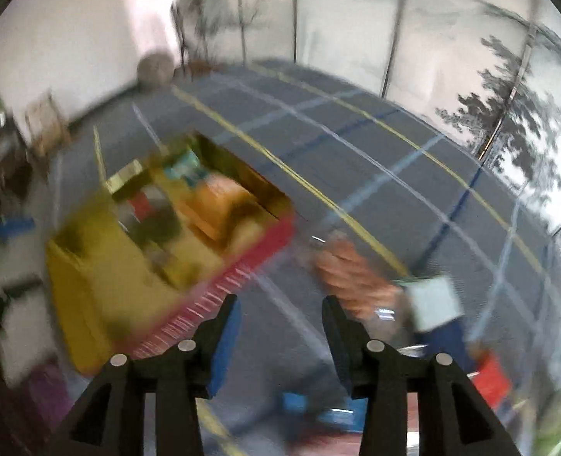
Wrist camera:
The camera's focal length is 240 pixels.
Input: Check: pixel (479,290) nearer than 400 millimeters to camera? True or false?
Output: true
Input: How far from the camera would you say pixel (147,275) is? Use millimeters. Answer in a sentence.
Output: Pixel (147,275) is at a depth of 210 millimeters.
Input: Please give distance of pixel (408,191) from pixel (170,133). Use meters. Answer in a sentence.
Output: From pixel (408,191) to pixel (170,133) it is 0.378 meters.
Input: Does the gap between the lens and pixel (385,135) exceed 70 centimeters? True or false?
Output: false
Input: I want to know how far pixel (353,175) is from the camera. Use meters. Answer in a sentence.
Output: The estimated depth of pixel (353,175) from the camera is 0.286 meters.
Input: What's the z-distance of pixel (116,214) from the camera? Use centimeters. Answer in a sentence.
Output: Seen from the camera, pixel (116,214) lies at a depth of 20.7 centimeters.
